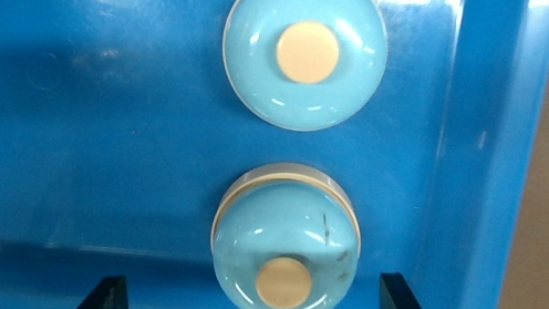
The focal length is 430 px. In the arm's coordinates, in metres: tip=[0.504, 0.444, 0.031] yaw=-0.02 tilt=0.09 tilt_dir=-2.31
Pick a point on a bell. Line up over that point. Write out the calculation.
Bell: pixel (285, 255)
Going straight down, the gripper lands at: (253, 281)
Gap right in the image ≈ 0.012 m
Gap up in the image ≈ 0.014 m
Image right, in the arm's axes = (cos(yaw), sin(yaw)) = (cos(-0.02), sin(-0.02)) = (1.000, -0.020)
Image up, in the arm's axes = (-sin(yaw), cos(yaw)) = (0.020, 1.000)
Move = gap right * image right + gap up * image up = 0.012 * (1.000, -0.020) + 0.014 * (0.020, 1.000) = (0.012, 0.014) m
New position = tip + move = (0.504, 0.444) + (0.012, 0.014) = (0.516, 0.458) m
Distance to move = sqrt(0.012^2 + 0.014^2) = 0.018 m
Lined up already (within 0.02 m)? 0.018 < 0.02, so yes
